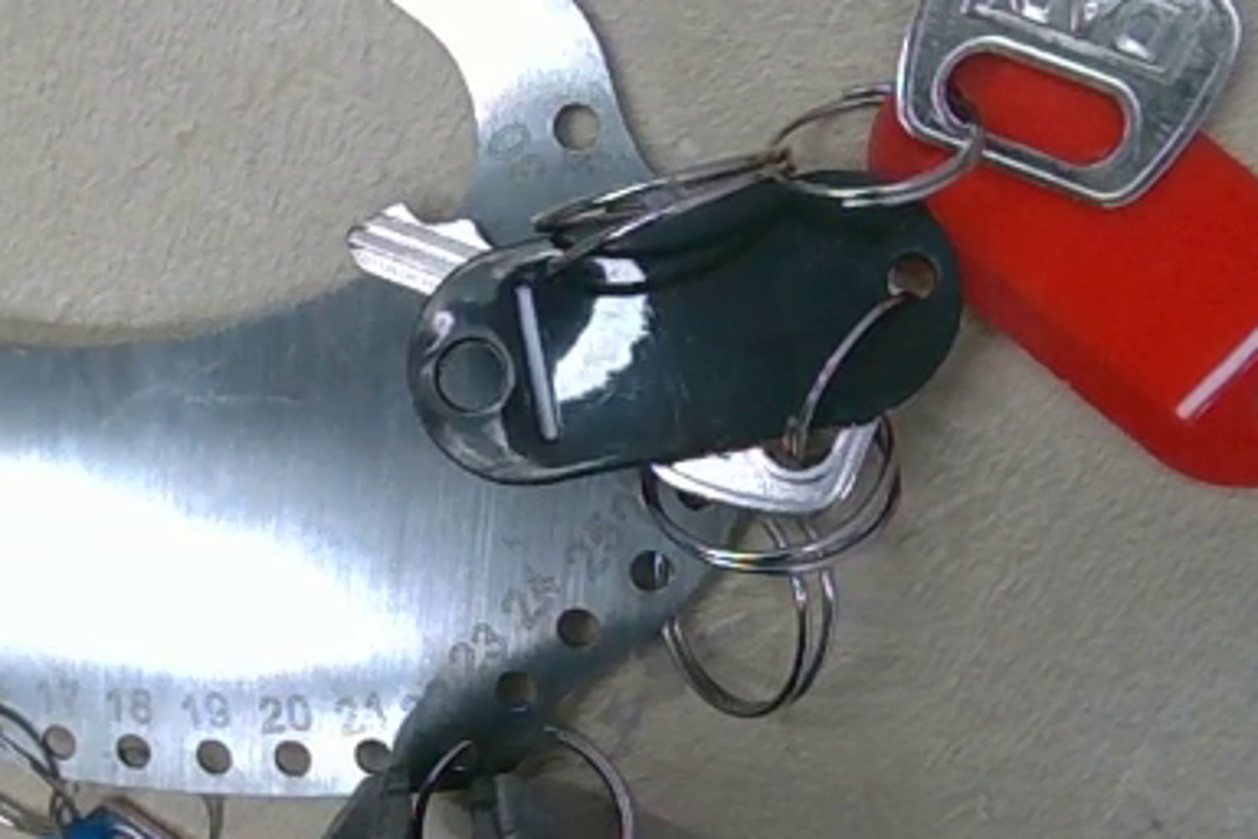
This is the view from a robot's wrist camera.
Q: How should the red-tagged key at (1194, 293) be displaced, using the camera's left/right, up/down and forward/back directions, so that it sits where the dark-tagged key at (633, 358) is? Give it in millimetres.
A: 46 mm to the left / 5 mm down / 7 mm forward
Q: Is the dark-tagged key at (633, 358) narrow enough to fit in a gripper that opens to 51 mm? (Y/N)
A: Y
